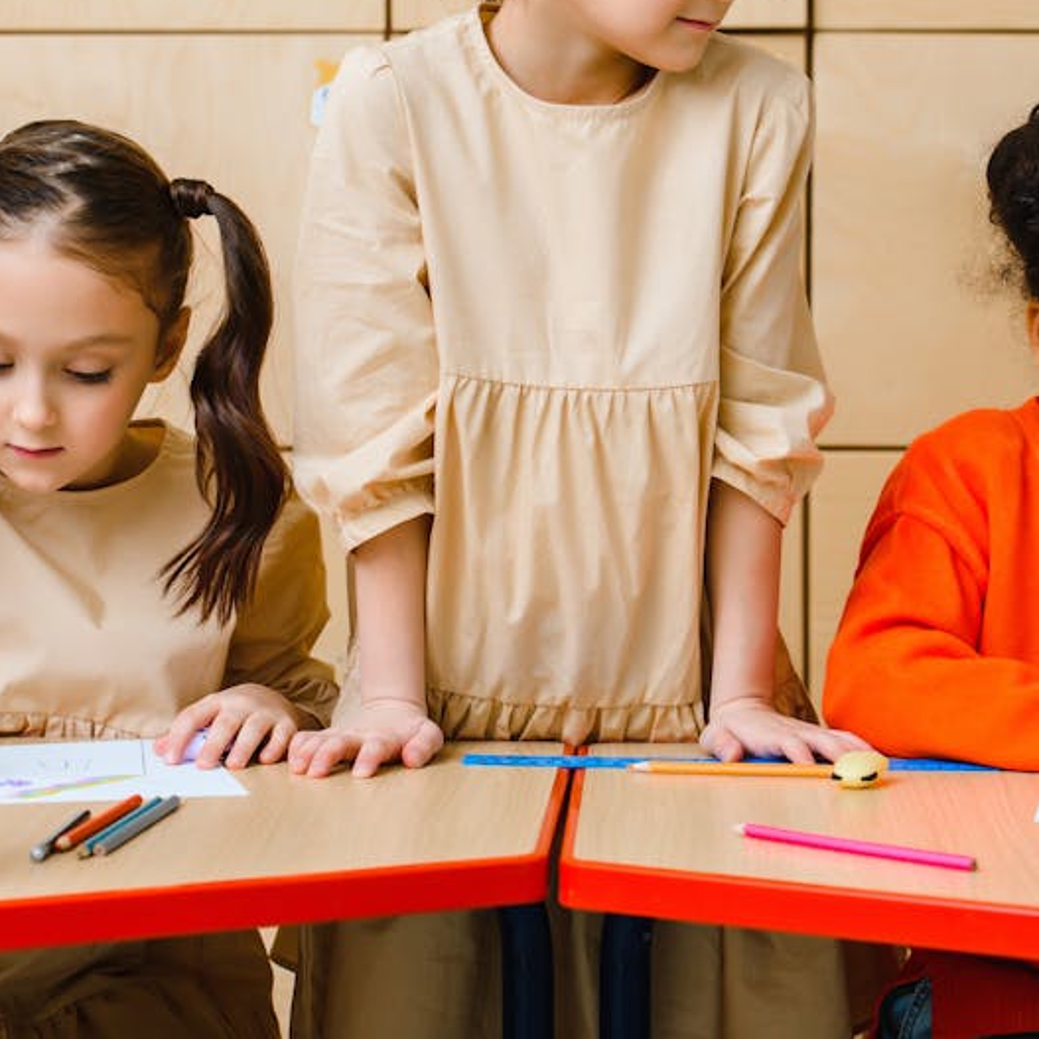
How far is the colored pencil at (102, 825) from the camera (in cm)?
113.0
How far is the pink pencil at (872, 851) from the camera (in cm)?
111.9
